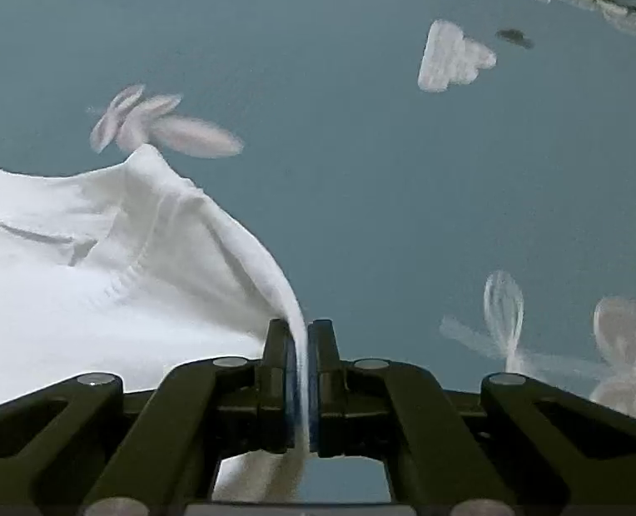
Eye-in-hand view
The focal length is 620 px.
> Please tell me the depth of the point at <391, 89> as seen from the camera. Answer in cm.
Around 50 cm.
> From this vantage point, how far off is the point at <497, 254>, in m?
0.39 m from the camera.
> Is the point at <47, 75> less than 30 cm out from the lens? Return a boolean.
false
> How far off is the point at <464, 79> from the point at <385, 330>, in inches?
About 11 in.
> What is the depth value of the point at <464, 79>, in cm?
Estimated at 52 cm.
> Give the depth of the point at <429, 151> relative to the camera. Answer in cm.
45 cm from the camera.
